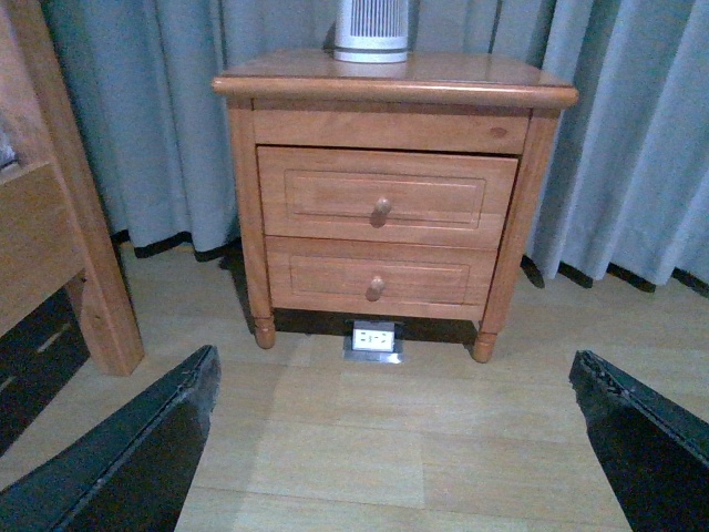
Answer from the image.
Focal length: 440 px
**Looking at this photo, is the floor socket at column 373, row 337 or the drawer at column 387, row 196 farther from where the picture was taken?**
The floor socket.

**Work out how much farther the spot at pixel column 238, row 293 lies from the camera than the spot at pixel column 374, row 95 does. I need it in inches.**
18.5 inches.

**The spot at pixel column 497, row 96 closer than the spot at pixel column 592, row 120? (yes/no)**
Yes.

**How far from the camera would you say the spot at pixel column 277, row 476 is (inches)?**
24.9 inches.

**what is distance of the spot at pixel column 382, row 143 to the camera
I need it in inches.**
23.2 inches.

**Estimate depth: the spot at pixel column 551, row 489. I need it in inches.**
24.6 inches.

